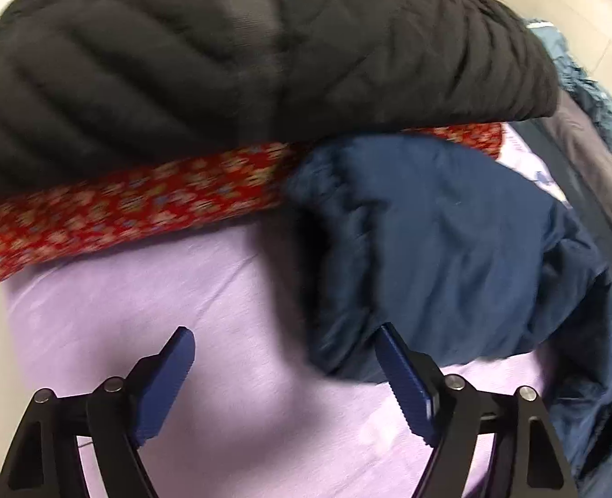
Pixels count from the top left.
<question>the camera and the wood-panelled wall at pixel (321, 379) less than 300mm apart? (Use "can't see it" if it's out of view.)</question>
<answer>can't see it</answer>
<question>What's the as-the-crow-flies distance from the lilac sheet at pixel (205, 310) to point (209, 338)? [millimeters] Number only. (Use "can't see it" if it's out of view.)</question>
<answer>20</answer>
